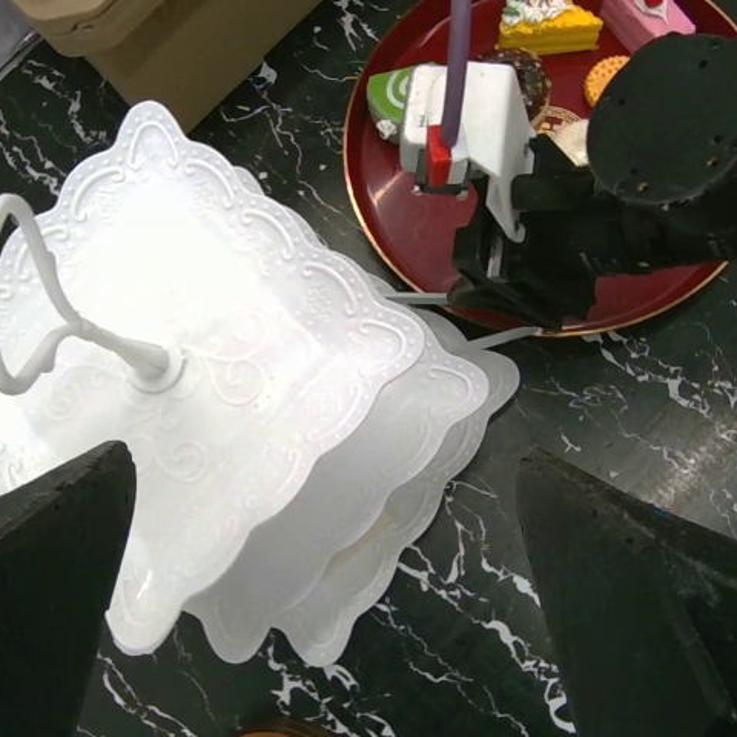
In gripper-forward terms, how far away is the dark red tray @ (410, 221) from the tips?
About 0.329 m along the axis.
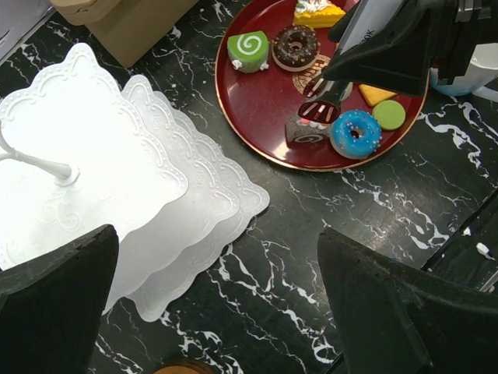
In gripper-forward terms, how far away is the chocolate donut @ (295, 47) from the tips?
About 0.392 m along the axis.
